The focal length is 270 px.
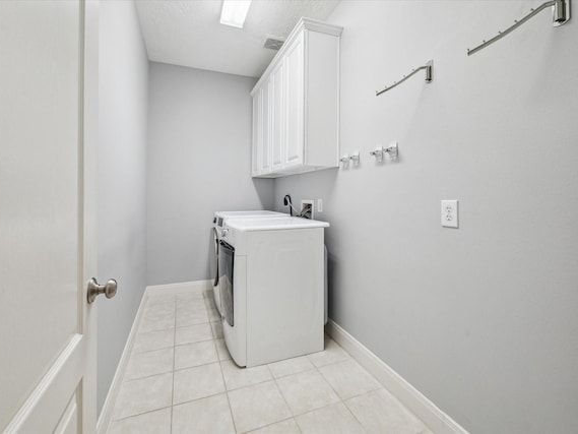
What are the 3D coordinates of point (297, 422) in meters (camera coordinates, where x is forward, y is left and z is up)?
(1.38, -0.04, -1.06)

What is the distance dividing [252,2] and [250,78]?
4.48ft

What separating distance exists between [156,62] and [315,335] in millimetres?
3377

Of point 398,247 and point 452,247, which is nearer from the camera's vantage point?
point 452,247

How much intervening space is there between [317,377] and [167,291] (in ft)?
7.10

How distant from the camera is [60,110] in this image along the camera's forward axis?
19.8 inches

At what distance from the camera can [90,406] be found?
27.1 inches

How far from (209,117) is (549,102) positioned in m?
3.13

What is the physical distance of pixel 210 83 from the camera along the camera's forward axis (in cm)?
328

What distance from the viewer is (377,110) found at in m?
1.74

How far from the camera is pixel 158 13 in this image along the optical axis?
2.23 metres

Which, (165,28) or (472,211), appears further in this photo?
(165,28)

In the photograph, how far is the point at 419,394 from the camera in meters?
1.44

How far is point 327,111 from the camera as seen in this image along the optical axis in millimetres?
2118

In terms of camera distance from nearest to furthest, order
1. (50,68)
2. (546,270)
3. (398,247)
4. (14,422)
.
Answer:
(14,422)
(50,68)
(546,270)
(398,247)

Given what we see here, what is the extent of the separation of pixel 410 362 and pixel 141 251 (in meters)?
2.46

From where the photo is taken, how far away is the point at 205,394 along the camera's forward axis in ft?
5.04

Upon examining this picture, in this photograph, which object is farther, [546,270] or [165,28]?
[165,28]

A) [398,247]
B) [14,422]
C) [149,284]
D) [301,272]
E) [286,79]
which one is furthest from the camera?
[149,284]

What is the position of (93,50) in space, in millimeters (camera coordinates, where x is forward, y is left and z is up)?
(693, 529, 450)

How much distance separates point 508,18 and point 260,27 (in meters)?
2.06

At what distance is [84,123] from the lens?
0.62 m

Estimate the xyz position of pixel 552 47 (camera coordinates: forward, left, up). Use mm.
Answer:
(947, -891, 577)
